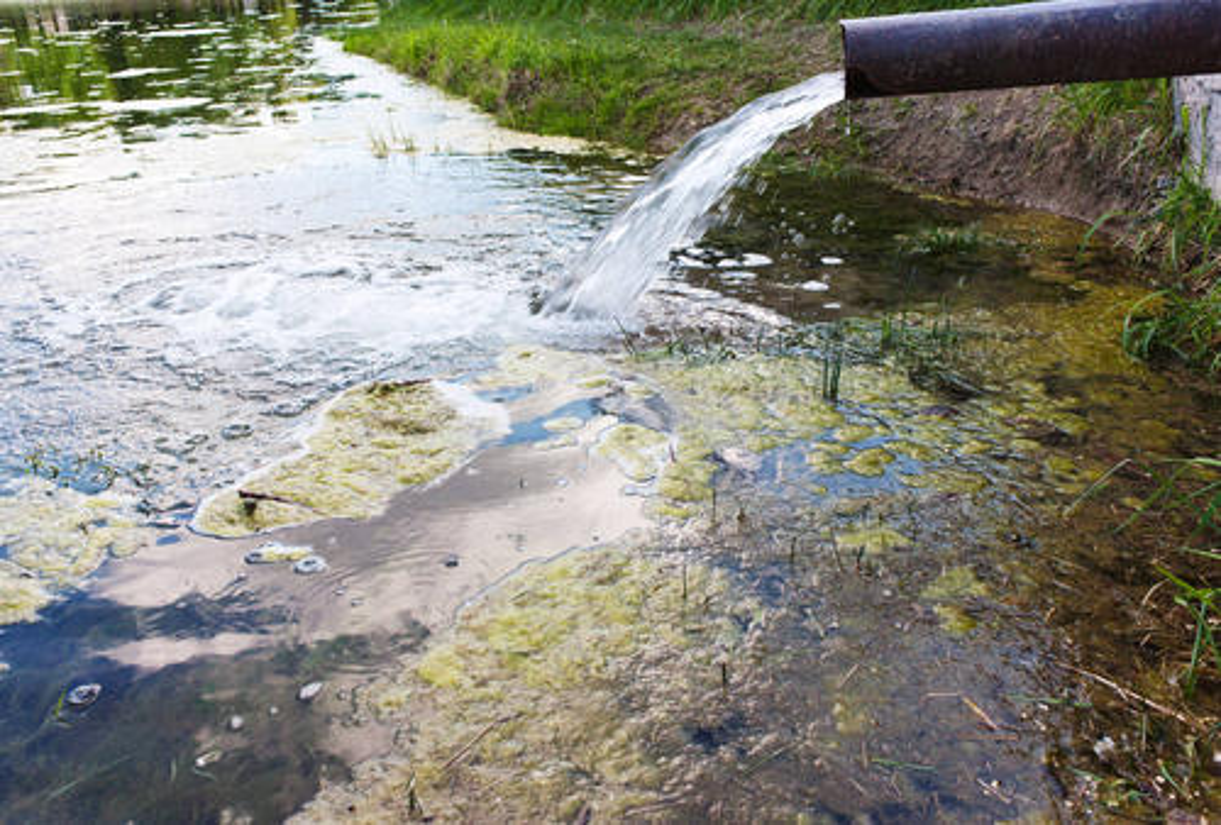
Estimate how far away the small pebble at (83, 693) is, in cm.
192.4
